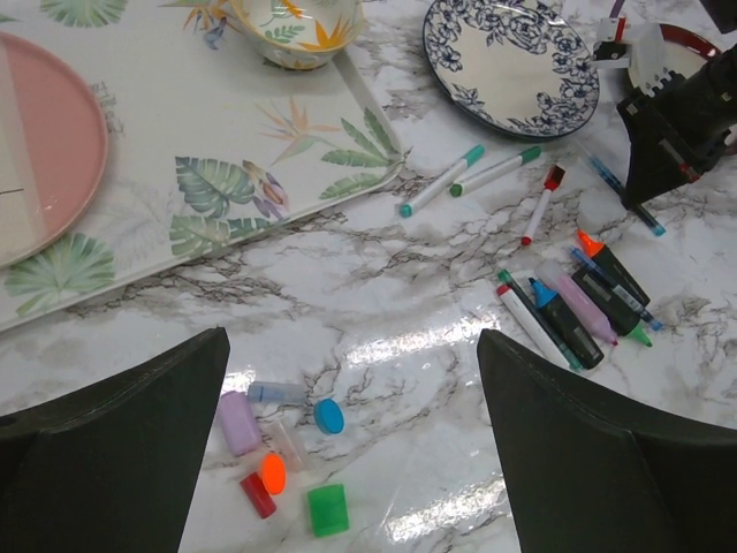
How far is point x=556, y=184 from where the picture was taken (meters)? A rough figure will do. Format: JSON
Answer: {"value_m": 0.47}
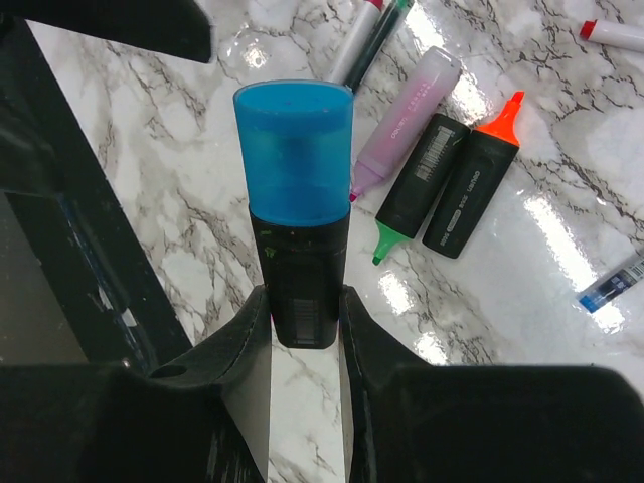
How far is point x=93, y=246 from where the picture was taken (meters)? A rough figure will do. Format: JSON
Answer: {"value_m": 0.36}
